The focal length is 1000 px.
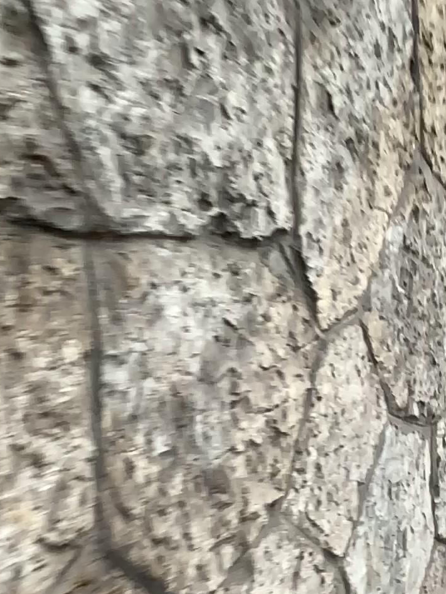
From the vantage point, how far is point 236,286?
1.26 metres

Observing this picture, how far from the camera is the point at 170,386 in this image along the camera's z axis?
44.3 inches

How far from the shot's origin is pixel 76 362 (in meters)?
0.98

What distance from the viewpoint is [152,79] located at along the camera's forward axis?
1.10 metres

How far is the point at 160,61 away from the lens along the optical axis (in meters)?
1.11

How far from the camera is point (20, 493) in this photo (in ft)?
2.97

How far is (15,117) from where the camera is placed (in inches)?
36.0

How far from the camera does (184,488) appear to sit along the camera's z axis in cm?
114

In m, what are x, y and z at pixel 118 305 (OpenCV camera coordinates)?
(-0.11, 0.01, 1.04)

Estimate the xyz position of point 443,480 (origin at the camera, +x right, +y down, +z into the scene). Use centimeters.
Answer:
(43, 36, 193)

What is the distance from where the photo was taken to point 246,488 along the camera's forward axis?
4.16 feet

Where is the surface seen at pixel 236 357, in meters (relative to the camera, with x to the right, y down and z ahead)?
(0.02, 0.08, 1.26)
